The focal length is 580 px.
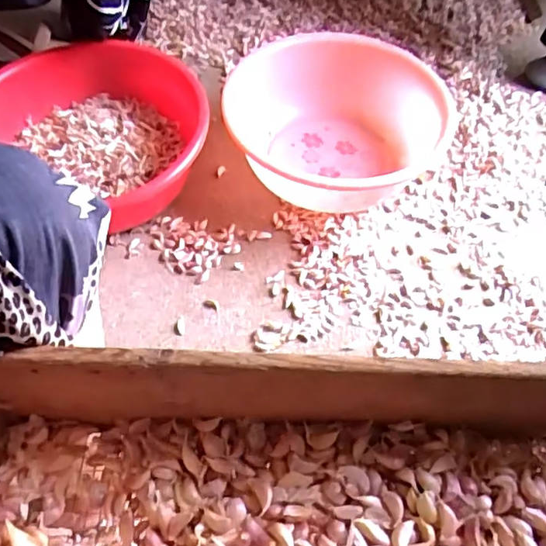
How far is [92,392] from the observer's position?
370mm

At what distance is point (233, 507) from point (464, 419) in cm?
16.6

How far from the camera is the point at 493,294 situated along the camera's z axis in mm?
874

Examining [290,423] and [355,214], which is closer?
[290,423]

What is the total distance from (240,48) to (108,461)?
102.3cm

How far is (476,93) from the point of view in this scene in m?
1.109

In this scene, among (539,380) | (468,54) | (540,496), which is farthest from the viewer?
(468,54)

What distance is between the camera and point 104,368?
0.342 m

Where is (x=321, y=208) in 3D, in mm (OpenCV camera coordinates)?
(78, -104, 931)

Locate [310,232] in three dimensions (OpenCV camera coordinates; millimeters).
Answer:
(60, -65, 921)

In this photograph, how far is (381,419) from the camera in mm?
391

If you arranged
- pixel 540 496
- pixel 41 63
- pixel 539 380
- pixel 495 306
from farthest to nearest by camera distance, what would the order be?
pixel 41 63 → pixel 495 306 → pixel 540 496 → pixel 539 380

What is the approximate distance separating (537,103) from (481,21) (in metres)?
0.247

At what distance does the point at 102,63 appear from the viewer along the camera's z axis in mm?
1025

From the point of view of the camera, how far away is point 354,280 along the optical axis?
87.1 cm

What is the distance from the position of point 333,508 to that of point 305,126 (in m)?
0.787

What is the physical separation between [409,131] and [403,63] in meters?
0.133

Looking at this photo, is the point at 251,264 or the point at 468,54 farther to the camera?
the point at 468,54

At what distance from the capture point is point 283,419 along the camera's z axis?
15.51 inches

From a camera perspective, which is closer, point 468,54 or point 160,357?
point 160,357

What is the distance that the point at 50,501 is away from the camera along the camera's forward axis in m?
0.385

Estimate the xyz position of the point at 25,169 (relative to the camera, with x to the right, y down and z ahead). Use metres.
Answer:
(-0.145, -0.061, 0.338)

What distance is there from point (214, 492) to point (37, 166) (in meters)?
0.235
